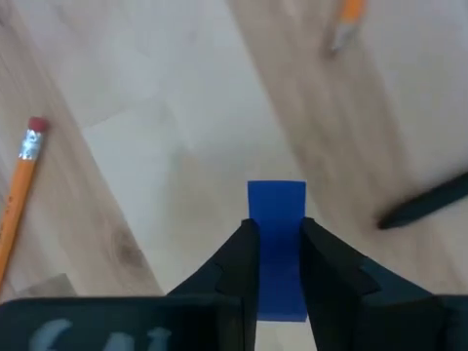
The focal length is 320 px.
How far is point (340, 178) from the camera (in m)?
0.132
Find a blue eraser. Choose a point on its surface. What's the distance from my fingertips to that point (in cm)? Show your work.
Where the fingertips would meet: pixel (277, 233), depth ≈ 11.0 cm
Blue eraser: pixel (276, 219), depth ≈ 9.4 cm
Ahead = object depth - fingertip depth = 9.4 - 11.0 = -1.6 cm
Right of the fingertips ≈ -0.2 cm
Down from the fingertips ≈ -0.7 cm
Distance = √(ahead² + right² + down²) = √((-1.6)² + (-0.2)² + (-0.7)²) = 1.8 cm
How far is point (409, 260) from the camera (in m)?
0.134
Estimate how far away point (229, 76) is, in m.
0.130
